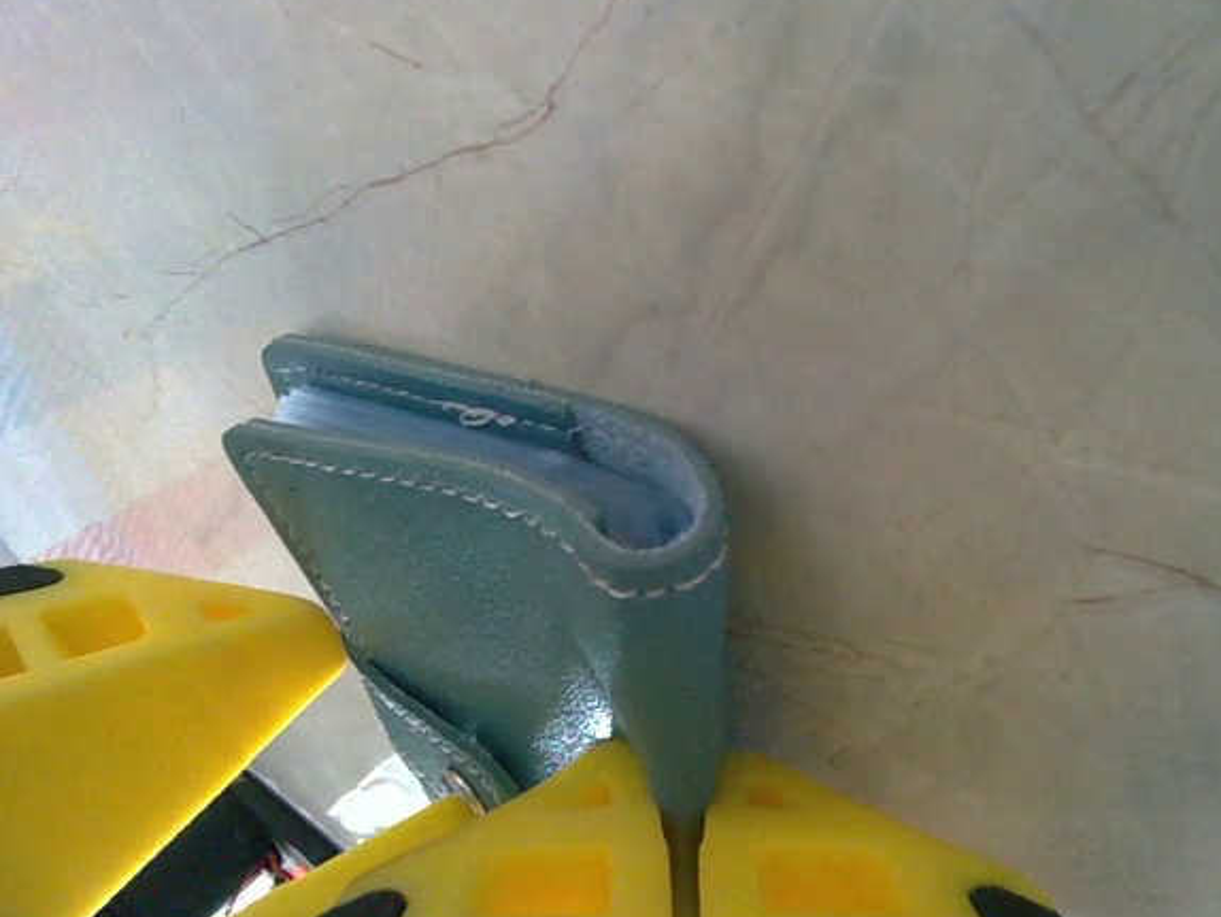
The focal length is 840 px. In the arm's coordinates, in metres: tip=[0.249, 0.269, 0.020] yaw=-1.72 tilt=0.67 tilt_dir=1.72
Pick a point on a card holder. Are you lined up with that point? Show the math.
Card holder: at (517, 575)
Where the gripper would land if lowered vertically: (738, 732)
Error right in the image ≈ -0.020 m
Error up in the image ≈ 0.024 m
Image right, in the arm's axes = (cos(yaw), sin(yaw)) = (cos(-1.72), sin(-1.72)) = (-0.149, -0.989)
Image up, in the arm's axes = (-sin(yaw), cos(yaw)) = (0.989, -0.149)
Move = error right * image right + error up * image up = -0.020 * (-0.149, -0.989) + 0.024 * (0.989, -0.149) = (0.027, 0.016) m
Goal = tip + move = (0.249, 0.269) + (0.027, 0.016) = (0.276, 0.285) m
Length of the move = sqrt(0.027^2 + 0.016^2) = 0.031 m
Lined up (within 0.02 m)? 0.031 >= 0.02, so no
